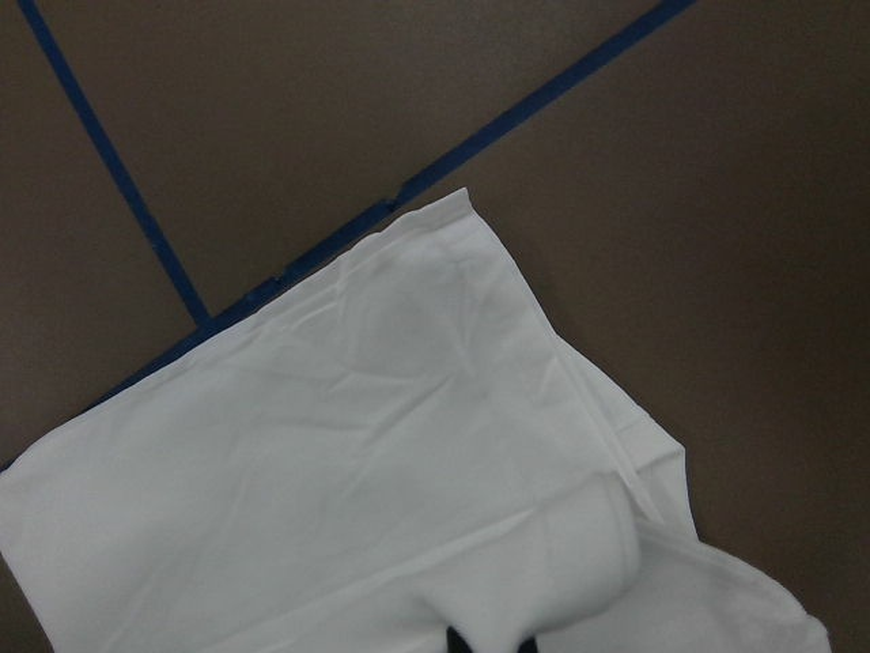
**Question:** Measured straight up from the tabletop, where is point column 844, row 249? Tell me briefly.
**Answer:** It's 0.0 cm up.

